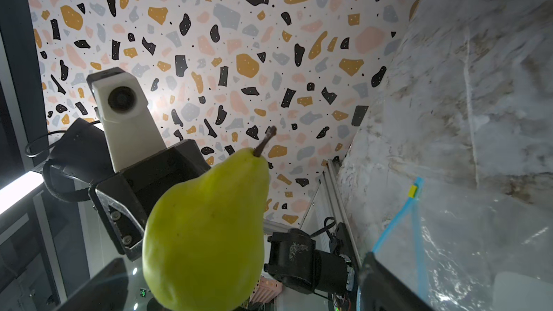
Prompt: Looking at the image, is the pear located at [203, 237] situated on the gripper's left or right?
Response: Left

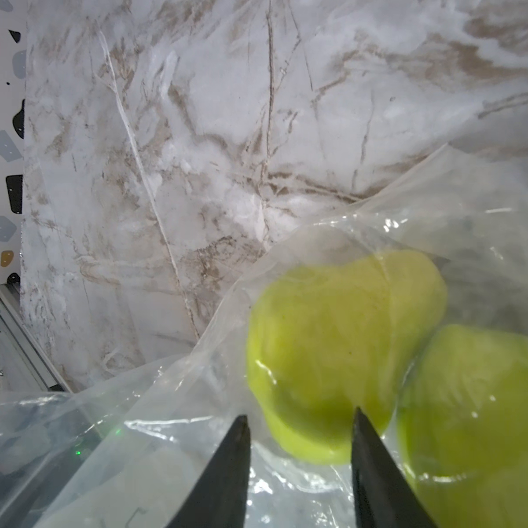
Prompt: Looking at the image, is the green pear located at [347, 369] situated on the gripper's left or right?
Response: Right

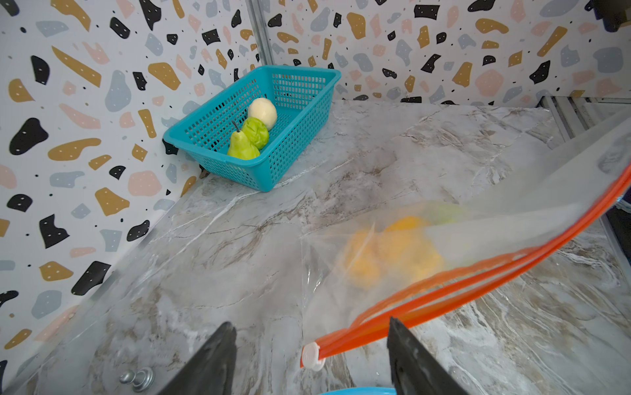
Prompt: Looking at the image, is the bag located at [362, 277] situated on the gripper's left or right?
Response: Right

